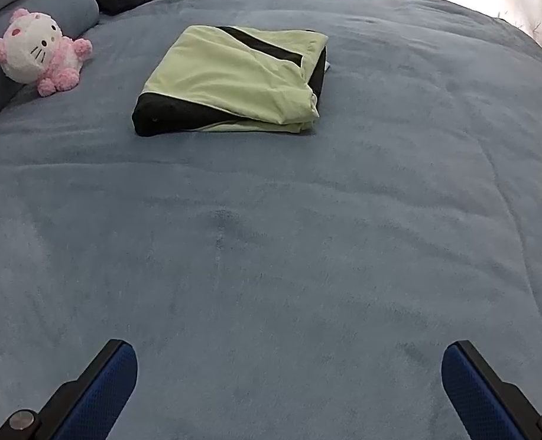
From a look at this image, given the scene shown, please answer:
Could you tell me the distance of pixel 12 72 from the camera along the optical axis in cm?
54.4

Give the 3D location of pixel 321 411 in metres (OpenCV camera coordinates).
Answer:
(0.037, 0.142, 0.240)

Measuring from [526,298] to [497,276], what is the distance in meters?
0.04

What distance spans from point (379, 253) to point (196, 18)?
81.9cm

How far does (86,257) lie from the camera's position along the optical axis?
13.41 inches

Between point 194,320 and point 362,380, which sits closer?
point 362,380

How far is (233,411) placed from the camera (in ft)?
0.79

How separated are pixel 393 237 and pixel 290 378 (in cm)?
18.2

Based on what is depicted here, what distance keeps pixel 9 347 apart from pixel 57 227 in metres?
0.15

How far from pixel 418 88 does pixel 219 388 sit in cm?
58.4

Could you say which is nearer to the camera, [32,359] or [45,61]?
[32,359]

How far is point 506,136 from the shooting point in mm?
501

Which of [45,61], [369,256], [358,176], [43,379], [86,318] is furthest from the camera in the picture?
[45,61]

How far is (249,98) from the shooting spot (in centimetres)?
49.4

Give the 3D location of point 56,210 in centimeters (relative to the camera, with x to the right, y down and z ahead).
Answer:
(-26.5, -1.5, 39.0)

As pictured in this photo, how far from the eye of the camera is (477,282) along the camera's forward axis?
317mm

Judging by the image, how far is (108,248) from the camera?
0.35 metres

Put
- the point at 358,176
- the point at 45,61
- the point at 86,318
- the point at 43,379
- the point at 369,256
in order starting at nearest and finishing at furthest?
the point at 43,379 < the point at 86,318 < the point at 369,256 < the point at 358,176 < the point at 45,61

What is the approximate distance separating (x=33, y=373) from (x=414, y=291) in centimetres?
35.8

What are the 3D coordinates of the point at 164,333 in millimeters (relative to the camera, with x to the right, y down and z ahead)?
(-91, 95, 286)

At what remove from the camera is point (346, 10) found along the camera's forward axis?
88.6cm

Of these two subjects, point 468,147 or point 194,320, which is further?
point 468,147

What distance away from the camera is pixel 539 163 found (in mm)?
460
